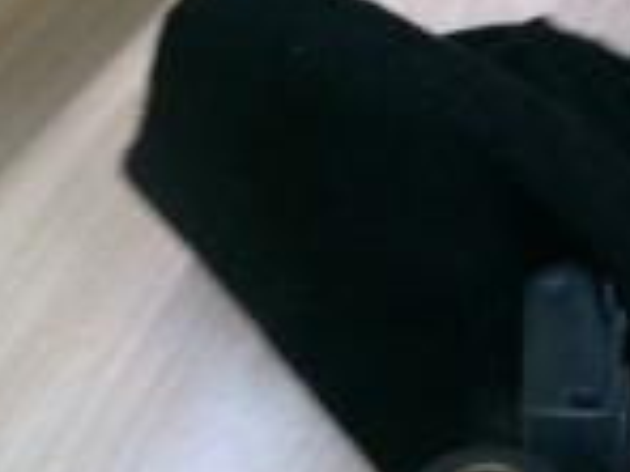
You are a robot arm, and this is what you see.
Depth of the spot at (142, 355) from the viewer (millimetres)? The depth is 164 millimetres.
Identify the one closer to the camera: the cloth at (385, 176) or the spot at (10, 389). Pretty sure it's the cloth at (385, 176).
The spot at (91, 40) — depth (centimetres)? I'd say 18.5 centimetres.
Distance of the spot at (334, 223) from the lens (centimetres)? I'd say 10.2 centimetres.
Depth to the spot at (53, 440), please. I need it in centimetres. Somewhere near 16.2 centimetres.
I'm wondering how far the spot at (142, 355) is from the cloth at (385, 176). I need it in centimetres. My estimate is 7.9 centimetres.
